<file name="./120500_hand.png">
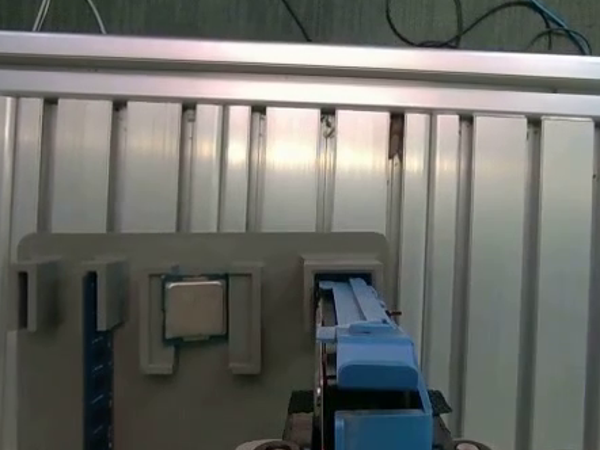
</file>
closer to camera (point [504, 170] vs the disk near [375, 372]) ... the disk near [375, 372]
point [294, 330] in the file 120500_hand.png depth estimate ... 29.9cm
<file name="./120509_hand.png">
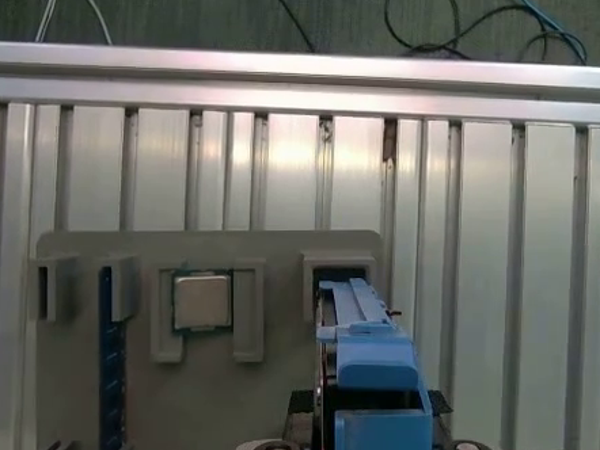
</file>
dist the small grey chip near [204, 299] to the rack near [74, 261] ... 8.1cm
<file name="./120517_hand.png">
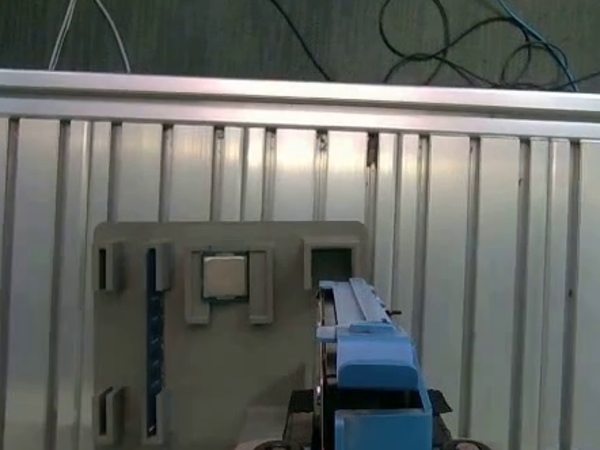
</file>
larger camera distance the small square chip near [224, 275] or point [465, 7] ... point [465, 7]
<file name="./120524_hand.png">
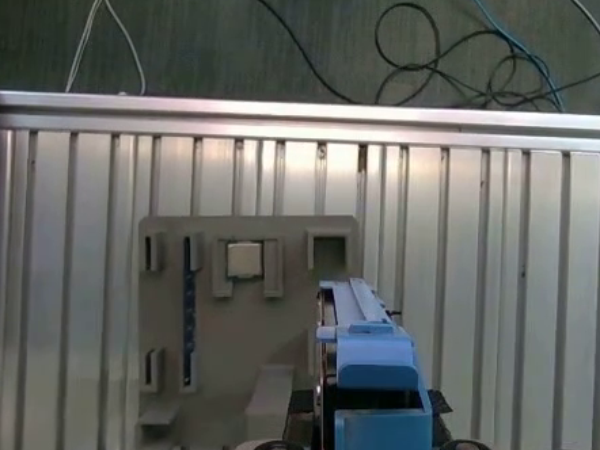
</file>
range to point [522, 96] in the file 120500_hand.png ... 30.3cm
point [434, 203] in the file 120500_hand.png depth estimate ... 30.7cm
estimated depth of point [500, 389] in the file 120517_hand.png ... 41.5cm
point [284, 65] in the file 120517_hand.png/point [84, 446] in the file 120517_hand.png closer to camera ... point [84, 446] in the file 120517_hand.png
